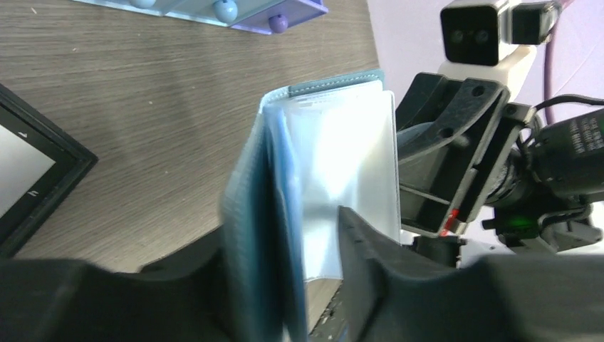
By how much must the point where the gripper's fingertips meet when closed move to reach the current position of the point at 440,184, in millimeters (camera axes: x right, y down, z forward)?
(89, -10, 42)

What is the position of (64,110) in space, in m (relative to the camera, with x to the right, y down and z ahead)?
(-0.142, -0.037, 0.182)

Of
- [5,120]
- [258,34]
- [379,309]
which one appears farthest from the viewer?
[258,34]

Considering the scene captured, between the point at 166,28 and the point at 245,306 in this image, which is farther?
the point at 166,28

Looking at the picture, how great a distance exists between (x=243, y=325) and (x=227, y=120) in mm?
236

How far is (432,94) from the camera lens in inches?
7.98

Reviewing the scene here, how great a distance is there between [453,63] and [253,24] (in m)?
0.197

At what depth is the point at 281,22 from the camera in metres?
0.305

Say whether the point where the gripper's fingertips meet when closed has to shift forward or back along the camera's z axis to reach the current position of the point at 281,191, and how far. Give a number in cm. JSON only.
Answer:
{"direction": "back", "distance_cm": 5.4}

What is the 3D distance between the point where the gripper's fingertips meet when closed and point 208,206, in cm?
14.0

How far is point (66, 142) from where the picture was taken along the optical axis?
163 millimetres

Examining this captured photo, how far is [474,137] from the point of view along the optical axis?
18.3cm

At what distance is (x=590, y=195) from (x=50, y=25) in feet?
1.269

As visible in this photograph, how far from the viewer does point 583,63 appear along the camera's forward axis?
1.784 ft

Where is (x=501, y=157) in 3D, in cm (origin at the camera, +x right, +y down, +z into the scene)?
(12.3, -0.9, 18.9)

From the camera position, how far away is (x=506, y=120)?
0.186 m

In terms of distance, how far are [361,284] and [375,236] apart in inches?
0.83

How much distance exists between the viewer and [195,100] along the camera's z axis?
10.33 inches

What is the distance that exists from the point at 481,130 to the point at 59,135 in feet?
0.772

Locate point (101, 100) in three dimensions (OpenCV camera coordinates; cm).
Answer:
(-13.1, -4.7, 19.9)

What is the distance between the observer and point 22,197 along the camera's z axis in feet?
0.481

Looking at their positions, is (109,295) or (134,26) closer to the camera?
(109,295)

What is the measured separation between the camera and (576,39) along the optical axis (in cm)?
53.7

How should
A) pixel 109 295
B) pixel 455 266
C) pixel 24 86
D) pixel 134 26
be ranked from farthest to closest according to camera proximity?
pixel 455 266, pixel 134 26, pixel 24 86, pixel 109 295

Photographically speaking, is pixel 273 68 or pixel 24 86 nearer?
pixel 24 86

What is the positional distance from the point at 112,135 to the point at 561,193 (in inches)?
12.66

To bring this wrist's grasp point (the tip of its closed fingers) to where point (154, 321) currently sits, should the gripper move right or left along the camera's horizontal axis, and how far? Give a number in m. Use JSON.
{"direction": "left", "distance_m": 0.021}
